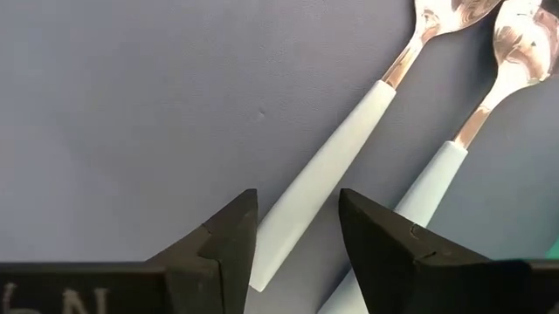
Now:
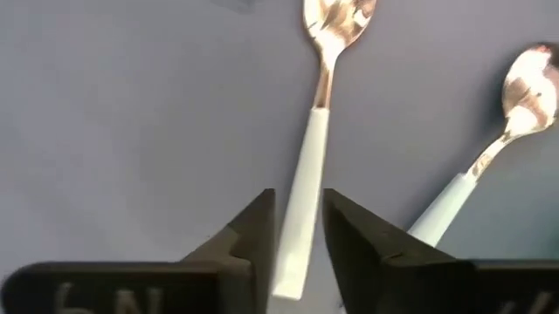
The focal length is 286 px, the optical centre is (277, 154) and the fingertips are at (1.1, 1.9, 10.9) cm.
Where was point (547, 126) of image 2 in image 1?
[543, 78]
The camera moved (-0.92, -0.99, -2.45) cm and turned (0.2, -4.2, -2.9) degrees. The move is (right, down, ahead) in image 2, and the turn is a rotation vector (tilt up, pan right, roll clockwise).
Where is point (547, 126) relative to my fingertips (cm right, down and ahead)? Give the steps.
Same point in image 1: (543, 78)
Lens distortion: small
Without the rotation = (543, 78) rotated by (-0.2, 4.2, 2.9) degrees = (589, 88)
Disparity in x = 589 - 547 = 42 px
Pixels from centre = 589 - 277 = 312 px
Depth = (focal length · move right - pixels from centre · move ahead) / disparity = (286 · (-0.92) - 312 · (-2.45)) / 42 = (-263.12 - (-764.4)) / 42 = 501.28 / 42 = 11.9 cm
Right of the camera ≈ 11.4 cm
Down from the camera ≈ -1.2 cm
Offset = (right, down, depth) - fingertips = (11.4, -1.2, 11.9) - (1.1, 1.9, 10.9) = (10.3, -3.1, 1.0) cm
Is that point where the fingertips would close? no
